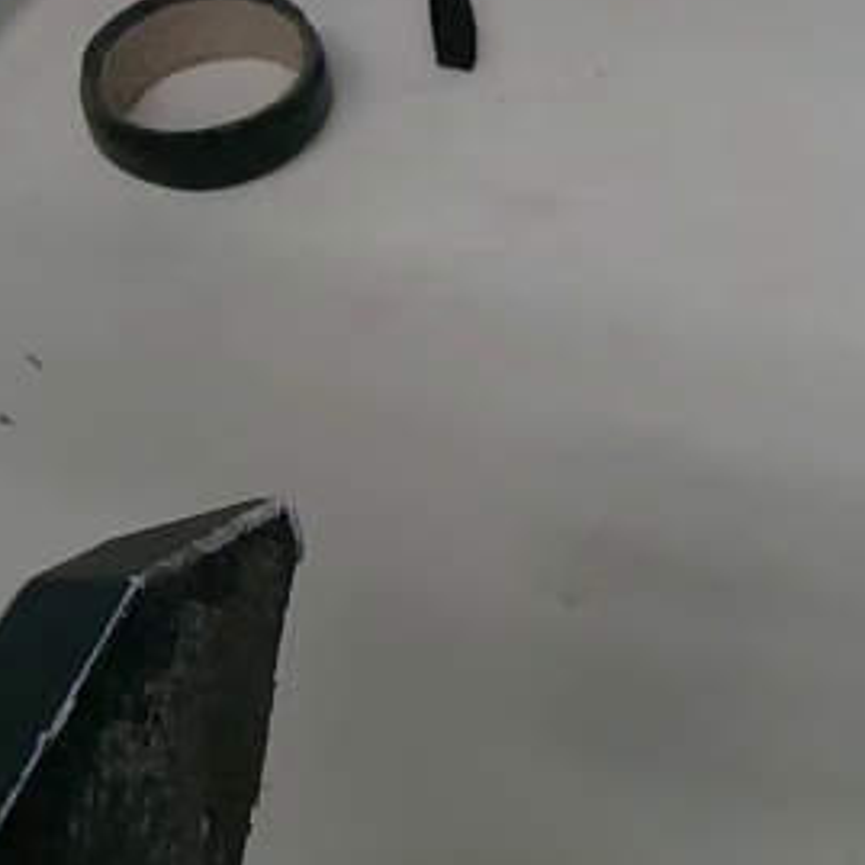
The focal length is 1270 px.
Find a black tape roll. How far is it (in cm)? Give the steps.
Position in the image: (217, 20)
Opposite edges: (88, 116), (322, 57)
Span in the image = sqrt((322 - 88)^2 + (116 - 57)^2) = 241 px
Real span: about 4.2 cm
Distance from the camera = focal length * real span / span in the image = 1270 * 4.2 / 241 = 22.1 cm
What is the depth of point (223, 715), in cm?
8.4
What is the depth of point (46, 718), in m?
0.062
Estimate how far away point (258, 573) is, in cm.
9.3
